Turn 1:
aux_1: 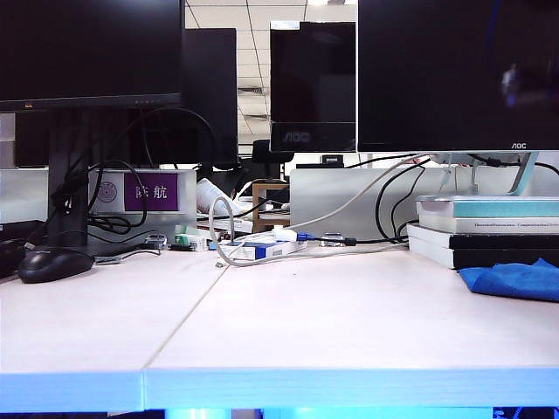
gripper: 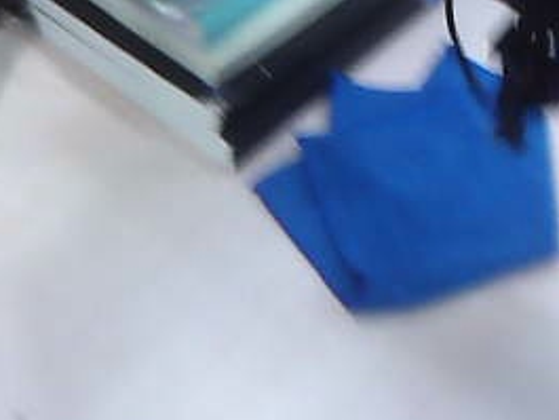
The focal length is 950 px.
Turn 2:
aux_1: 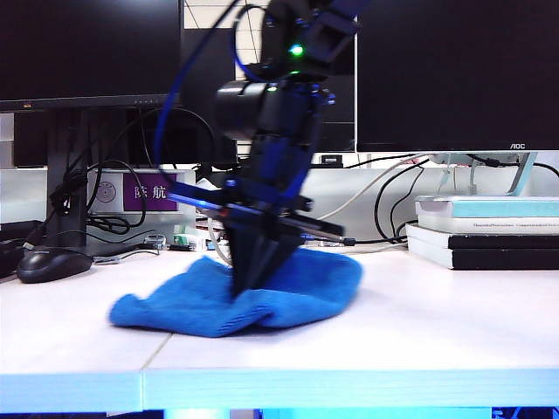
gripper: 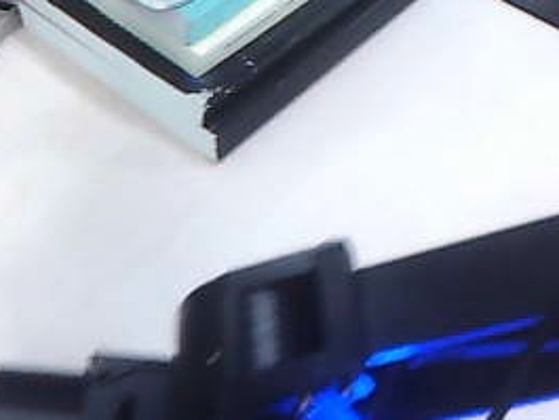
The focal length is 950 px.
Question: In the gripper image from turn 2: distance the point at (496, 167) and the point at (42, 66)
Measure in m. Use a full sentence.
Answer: A string stretched from the point at (496, 167) to the point at (42, 66) would measure 0.353 meters.

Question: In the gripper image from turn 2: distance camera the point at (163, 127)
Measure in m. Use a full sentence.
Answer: Judging by eye, the point at (163, 127) is 0.701 meters from the camera.

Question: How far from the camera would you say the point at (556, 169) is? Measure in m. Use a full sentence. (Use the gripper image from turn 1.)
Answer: Judging by eye, the point at (556, 169) is 0.719 meters from the camera.

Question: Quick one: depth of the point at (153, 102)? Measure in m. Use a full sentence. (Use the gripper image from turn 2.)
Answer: Along the camera's viewing axis, the point at (153, 102) is 0.691 meters out.

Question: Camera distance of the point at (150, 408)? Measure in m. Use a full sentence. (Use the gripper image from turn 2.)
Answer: The point at (150, 408) appears at a camera distance of 0.323 meters.

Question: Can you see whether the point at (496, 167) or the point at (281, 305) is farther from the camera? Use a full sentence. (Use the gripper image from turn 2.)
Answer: Ranking the point at (496, 167) and the point at (281, 305) by depth, the farther comes out as the point at (496, 167).

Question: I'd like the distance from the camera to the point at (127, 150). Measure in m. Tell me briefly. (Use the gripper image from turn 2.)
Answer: The depth of the point at (127, 150) is 0.686 meters.

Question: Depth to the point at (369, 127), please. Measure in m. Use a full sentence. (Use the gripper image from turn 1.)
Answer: The estimated depth of the point at (369, 127) from the camera is 0.724 meters.

